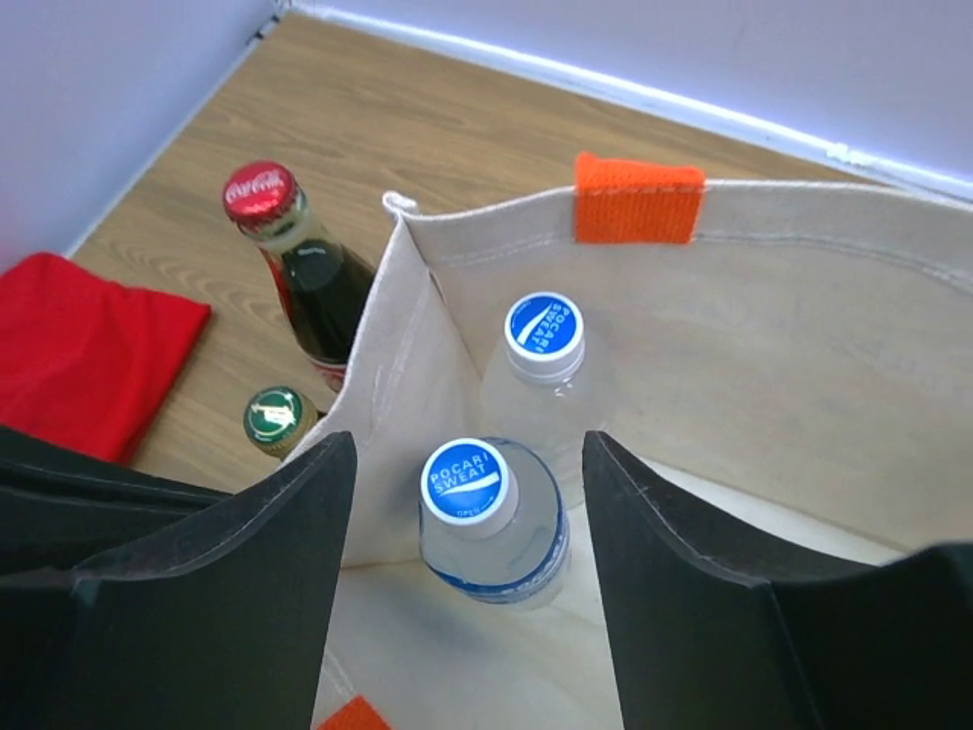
Input: from the fingertips, is the Coca-Cola bottle at column 323, row 280 under 60 mm away
Output: nope
Input: is the canvas bag at column 788, row 350 more right than the gripper fingers
Output: yep
Input: right of the claw: the blue label at column 541, row 323?
Output: yep
Input: Tell me the sideways offset of the Pocari Sweat bottle at column 494, row 533 relative to the end effector.
Output: 8 mm right
